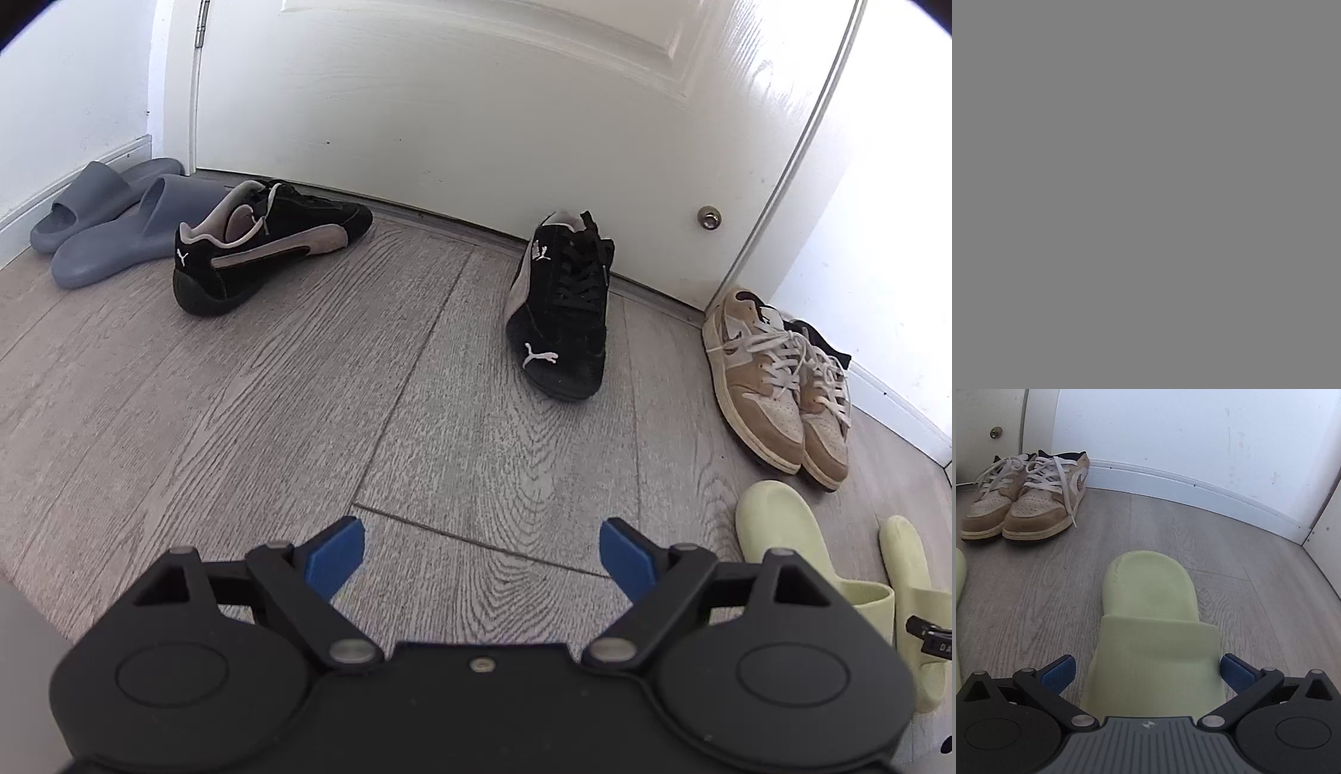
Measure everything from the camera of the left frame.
Straight-line distance, the white door at (x=477, y=108) to the doorstop at (x=709, y=218): 302 mm.
The point at (x=226, y=339) appears at a camera distance of 318 mm.
Between the point at (x=647, y=75) and the point at (x=601, y=166), the one closer to the camera is the point at (x=647, y=75).
The picture puts the doorstop at (x=709, y=218) at a depth of 447 mm.
The white door at (x=477, y=108) appears at a camera distance of 419 mm.
